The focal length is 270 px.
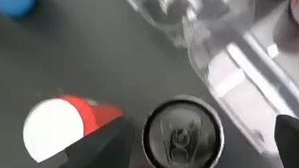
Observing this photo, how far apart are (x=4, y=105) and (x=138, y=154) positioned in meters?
0.209

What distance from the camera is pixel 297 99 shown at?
1.035 ft

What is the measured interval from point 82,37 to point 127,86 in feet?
0.330

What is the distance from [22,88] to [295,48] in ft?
1.232

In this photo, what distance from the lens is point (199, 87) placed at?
1.142 feet

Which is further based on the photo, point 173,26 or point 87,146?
point 173,26

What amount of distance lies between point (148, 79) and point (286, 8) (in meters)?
0.204

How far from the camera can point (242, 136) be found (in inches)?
12.80

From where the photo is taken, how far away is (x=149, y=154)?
7.64 inches

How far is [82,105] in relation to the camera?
0.259 m

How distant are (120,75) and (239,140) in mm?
176

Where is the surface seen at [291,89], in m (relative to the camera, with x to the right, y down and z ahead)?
(0.173, 0.006, 0.319)

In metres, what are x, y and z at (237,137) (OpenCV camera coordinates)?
(0.108, 0.065, 0.326)

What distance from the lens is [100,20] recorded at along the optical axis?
0.400 metres

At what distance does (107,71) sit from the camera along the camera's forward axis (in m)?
0.383

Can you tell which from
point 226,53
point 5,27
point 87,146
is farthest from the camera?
point 5,27

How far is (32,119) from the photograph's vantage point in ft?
0.836

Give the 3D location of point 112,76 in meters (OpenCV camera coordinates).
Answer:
(-0.050, -0.011, 0.380)

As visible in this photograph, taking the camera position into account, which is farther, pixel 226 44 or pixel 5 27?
pixel 5 27

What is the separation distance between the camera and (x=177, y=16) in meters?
0.372

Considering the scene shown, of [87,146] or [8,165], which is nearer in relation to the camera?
[87,146]

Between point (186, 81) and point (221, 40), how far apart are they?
7.1 cm

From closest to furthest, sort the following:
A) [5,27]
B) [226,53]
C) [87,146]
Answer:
[87,146]
[226,53]
[5,27]
